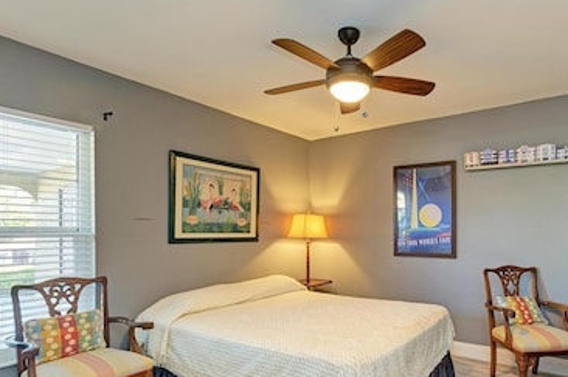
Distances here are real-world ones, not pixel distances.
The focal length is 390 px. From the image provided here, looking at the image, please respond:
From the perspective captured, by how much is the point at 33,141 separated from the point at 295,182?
8.70 feet

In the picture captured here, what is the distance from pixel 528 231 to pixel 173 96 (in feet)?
11.4

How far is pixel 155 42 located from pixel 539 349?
3.44 meters

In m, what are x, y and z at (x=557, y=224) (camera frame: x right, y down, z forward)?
(2.49, 0.32, 3.14)

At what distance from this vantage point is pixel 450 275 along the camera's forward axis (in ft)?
12.3

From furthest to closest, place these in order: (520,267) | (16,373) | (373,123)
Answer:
(373,123) → (520,267) → (16,373)

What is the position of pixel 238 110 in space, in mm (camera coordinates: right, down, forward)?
(-401, -752, 4136)

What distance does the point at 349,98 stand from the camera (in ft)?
7.84

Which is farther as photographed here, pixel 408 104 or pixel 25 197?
pixel 408 104

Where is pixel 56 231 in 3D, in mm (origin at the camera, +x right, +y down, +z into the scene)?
(-1515, 324, 3013)

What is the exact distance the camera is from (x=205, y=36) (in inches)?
105

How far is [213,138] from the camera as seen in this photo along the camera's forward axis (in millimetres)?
4063

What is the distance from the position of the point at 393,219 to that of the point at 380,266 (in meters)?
0.56

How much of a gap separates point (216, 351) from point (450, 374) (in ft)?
6.39

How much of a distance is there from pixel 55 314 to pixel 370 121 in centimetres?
324

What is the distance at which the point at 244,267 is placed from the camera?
13.8 ft

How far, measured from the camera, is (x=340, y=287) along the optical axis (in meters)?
4.68

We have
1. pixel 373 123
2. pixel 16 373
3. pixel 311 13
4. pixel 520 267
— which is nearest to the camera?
pixel 311 13

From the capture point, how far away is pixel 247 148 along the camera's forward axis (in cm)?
436

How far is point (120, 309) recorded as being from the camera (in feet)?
10.7

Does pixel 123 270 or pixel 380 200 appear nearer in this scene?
pixel 123 270

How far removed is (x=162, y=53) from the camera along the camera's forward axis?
296cm

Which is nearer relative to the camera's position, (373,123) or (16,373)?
(16,373)
